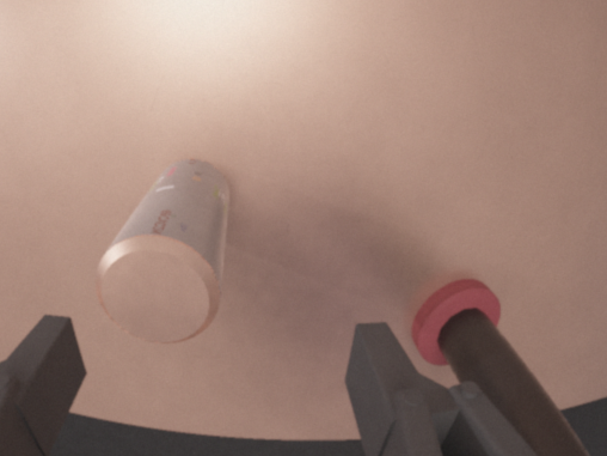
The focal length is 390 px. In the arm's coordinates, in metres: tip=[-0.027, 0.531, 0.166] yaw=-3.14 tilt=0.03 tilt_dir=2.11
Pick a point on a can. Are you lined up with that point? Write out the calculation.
Can: at (169, 256)
Spot straight below the gripper: (229, 181)
Error right in the image ≈ -0.018 m
Error up in the image ≈ 0.011 m, after correcting for the viewing angle (in raw pixels, the point is below the landing spot)
Image right, in the arm's axes = (cos(yaw), sin(yaw)) = (cos(-3.14), sin(-3.14)) = (-1.000, -0.002)
Image up, in the arm's axes = (-sin(yaw), cos(yaw)) = (0.002, -1.000)
Move = error right * image right + error up * image up = -0.018 * (-1.000, -0.002) + 0.011 * (0.002, -1.000) = (0.018, -0.011) m
New position = tip + move = (-0.027, 0.531) + (0.018, -0.011) = (-0.009, 0.520) m
Length of the move = sqrt(0.018^2 + (-0.011)^2) = 0.021 m
Lined up (within 0.02 m)? 0.021 >= 0.02, so no
